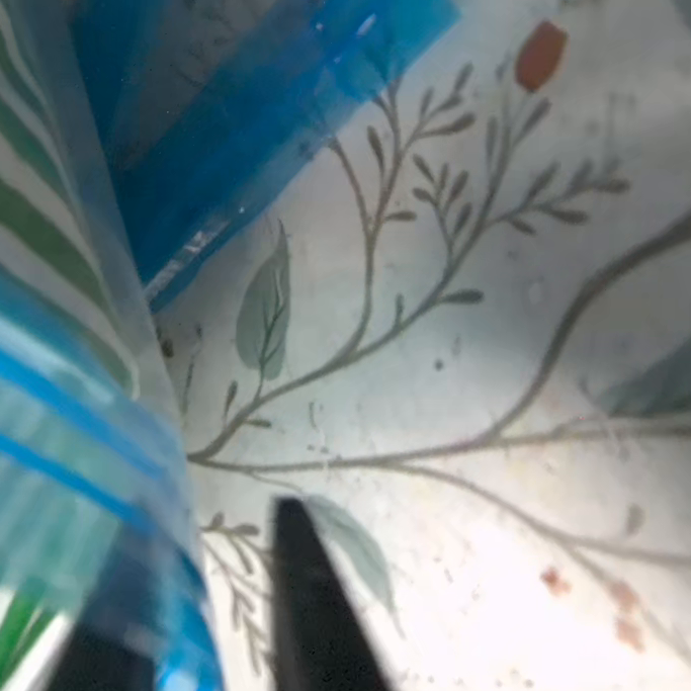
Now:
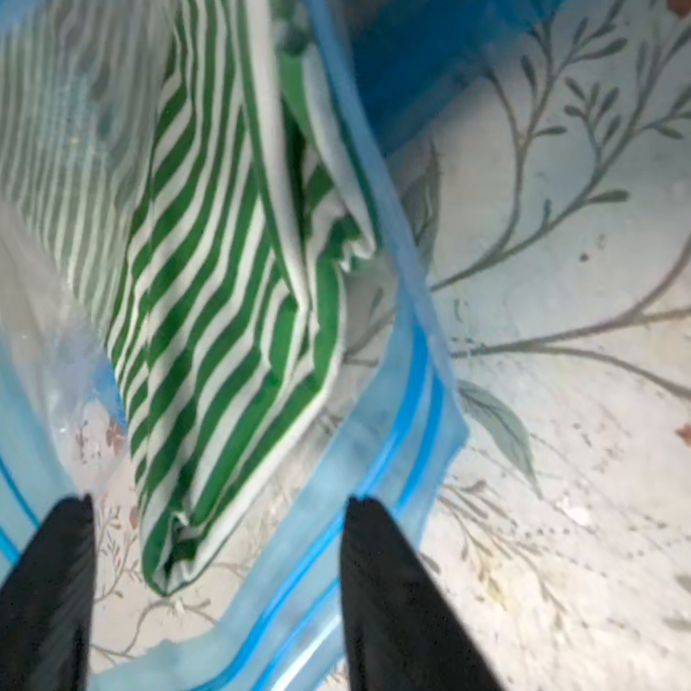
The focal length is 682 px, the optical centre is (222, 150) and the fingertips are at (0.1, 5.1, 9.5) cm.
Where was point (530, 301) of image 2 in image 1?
[385, 411]
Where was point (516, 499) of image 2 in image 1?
[379, 637]
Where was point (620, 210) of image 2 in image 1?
[475, 313]
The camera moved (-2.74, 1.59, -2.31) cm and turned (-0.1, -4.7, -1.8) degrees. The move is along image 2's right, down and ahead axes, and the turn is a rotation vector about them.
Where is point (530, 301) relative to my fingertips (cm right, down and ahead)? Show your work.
Match in image 1: (385, 411)
Lens distortion: small
With the camera's turn undone = (385, 411) rotated by (0.1, 4.7, 1.8) degrees = (437, 422)
Shift in y = 422 - 301 = 121 px
Pixels from centre = 422 - 150 = 272 px
Depth = (focal length * move down - pixels from centre * move ahead) / shift = (682 * 1.59 - 272 * (-2.31)) / 121 = (1084.38 - (-628.32)) / 121 = 1712.7 / 121 = 14.2 cm
Right of the camera ≈ 6.4 cm
Down from the camera ≈ 2.9 cm
Offset = (right, down, depth) - fingertips = (6.4, 2.9, 14.2) - (0.1, 5.1, 9.5) = (6.3, -2.2, 4.7) cm
Between the fingers? no
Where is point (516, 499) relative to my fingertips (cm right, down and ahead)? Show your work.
Match in image 1: (379, 637)
Lens distortion: small
With the camera's turn undone = (379, 637) rotated by (0.1, 4.7, 1.8) degrees = (423, 651)
Shift in y = 651 - 499 = 152 px
Pixels from centre = 651 - 150 = 501 px
Depth = (focal length * move down - pixels from centre * move ahead) / shift = (682 * 1.59 - 501 * (-2.31)) / 152 = (1084.38 - (-1157.31)) / 152 = 2241.69 / 152 = 14.7 cm
Right of the camera ≈ 6.4 cm
Down from the camera ≈ 7.0 cm
Offset = (right, down, depth) - fingertips = (6.4, 7.0, 14.7) - (0.1, 5.1, 9.5) = (6.3, 1.9, 5.2) cm
Between the fingers? no
